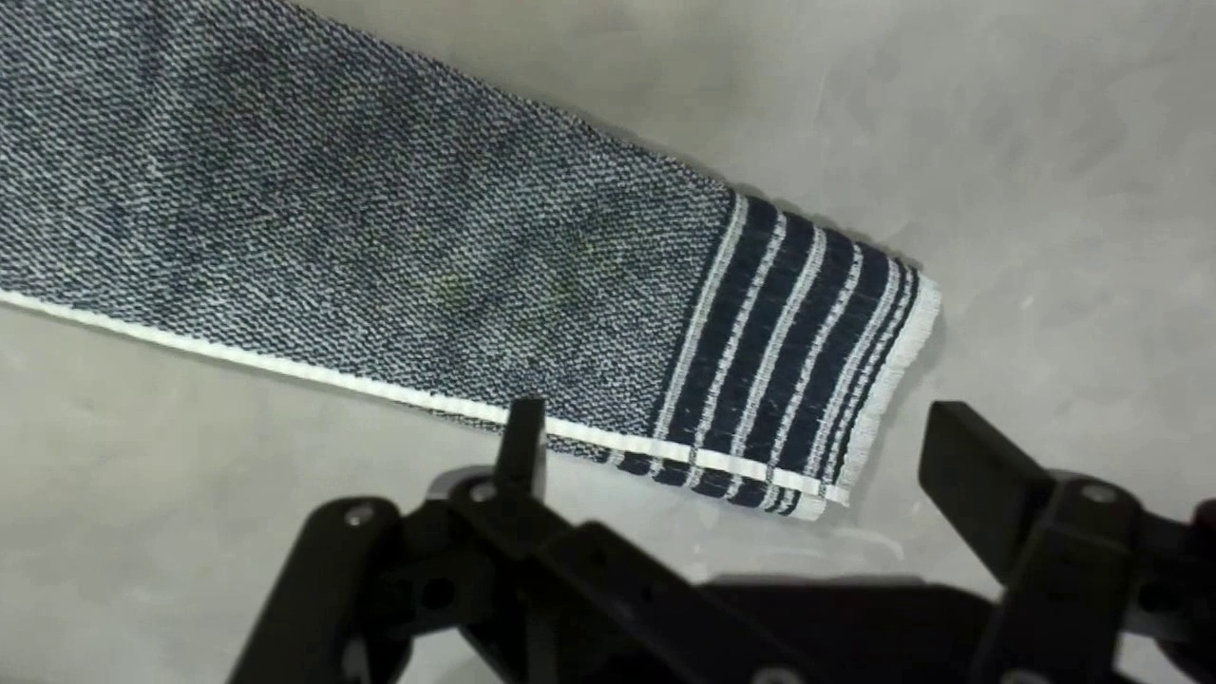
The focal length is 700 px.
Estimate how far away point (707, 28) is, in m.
0.296
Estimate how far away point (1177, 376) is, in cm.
37.6
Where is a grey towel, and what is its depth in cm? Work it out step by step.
Location: (293, 205)
Edge pixels: (401, 400), (487, 87)
Apparent size = sqrt((487 - 401)^2 + (400 - 87)^2) = 325 px
Physical size: about 13.7 cm
Depth = focal length * physical size / apparent size = 700 * 13.7 / 325 = 29.5 cm
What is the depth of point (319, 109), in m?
0.273
